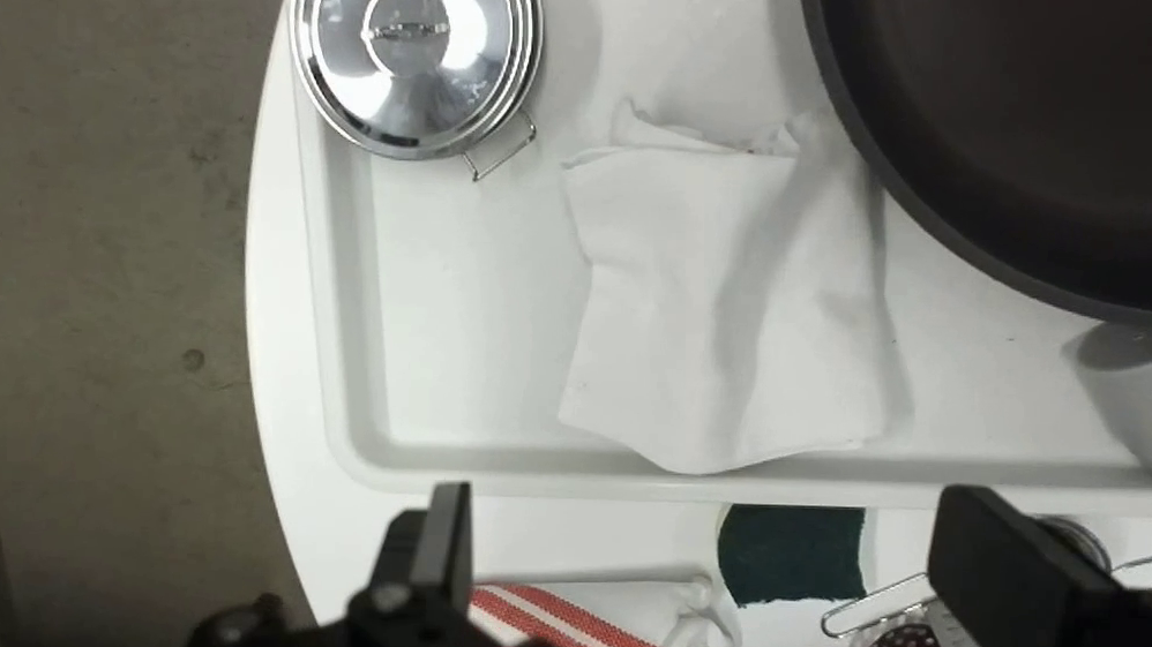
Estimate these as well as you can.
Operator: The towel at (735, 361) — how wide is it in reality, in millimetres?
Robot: 126 millimetres.
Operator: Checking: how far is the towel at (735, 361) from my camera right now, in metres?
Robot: 0.371 metres.
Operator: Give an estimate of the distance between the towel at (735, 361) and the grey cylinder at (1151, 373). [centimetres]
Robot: 15.9 centimetres.
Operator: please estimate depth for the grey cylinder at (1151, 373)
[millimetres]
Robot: 334 millimetres.
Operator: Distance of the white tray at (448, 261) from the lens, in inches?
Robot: 16.3 inches.
